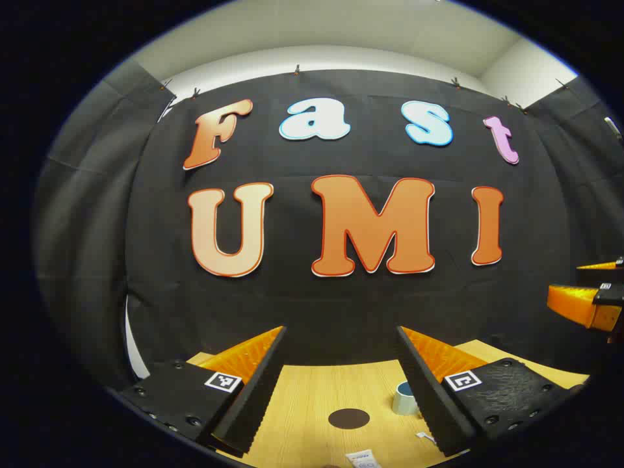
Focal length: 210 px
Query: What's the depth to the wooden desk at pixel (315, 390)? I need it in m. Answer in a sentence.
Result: The distance from the camera to the wooden desk at pixel (315, 390) is 0.396 meters.
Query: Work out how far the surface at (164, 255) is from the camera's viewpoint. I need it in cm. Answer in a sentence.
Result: The depth of the surface at (164, 255) is 60.2 centimeters.
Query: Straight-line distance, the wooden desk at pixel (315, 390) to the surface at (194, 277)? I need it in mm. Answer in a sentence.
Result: The segment joining the wooden desk at pixel (315, 390) and the surface at (194, 277) has a length of 515 millimeters.
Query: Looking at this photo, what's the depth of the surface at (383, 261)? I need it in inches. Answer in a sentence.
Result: In camera coordinates, the surface at (383, 261) has a depth of 20.8 inches.
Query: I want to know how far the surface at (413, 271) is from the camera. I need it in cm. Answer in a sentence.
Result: The camera sees the surface at (413, 271) at a depth of 52.0 centimeters.
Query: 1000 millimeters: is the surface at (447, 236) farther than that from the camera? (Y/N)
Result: N
